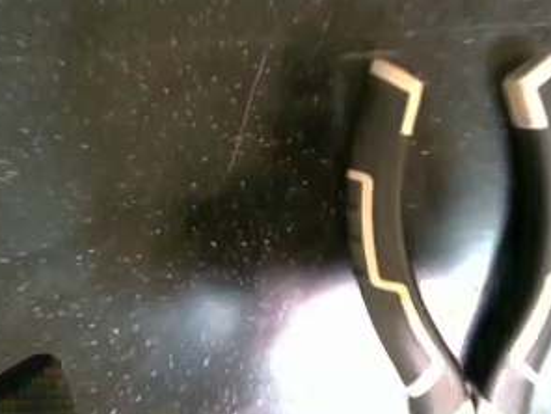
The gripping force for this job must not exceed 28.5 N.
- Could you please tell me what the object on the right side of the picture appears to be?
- A pair of pliers, handles showing
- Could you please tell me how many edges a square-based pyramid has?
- Eight edges
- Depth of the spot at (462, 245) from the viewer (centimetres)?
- 15.4 cm.
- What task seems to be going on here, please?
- The gripper may be about to pick up the hand tool, though no grasp is visible yet.
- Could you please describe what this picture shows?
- A close-up view of a dark, shiny, speckled surface with the black and cream handles of what look like pliers lying on the right side.
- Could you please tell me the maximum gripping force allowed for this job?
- The maximum gripping force allowed is 28.5 N.
